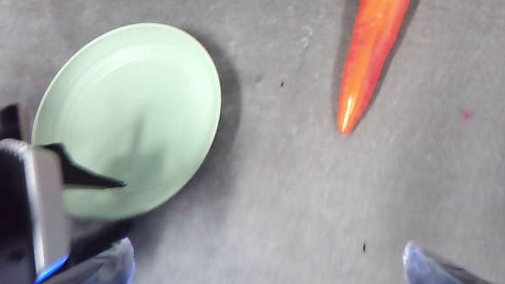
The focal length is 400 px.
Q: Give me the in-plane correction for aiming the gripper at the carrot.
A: 8.2 cm right / 5.7 cm up
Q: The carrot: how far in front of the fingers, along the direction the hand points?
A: ~23.1 cm
